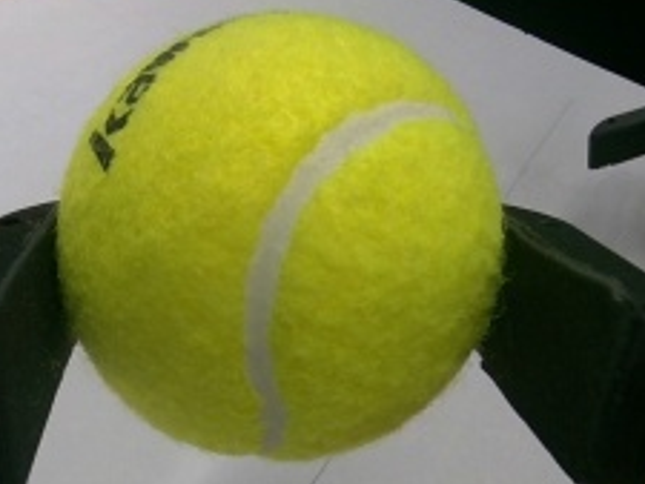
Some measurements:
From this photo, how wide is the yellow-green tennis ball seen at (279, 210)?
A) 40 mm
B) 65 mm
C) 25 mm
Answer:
B) 65 mm
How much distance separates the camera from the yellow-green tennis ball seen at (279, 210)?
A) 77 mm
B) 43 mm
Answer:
A) 77 mm
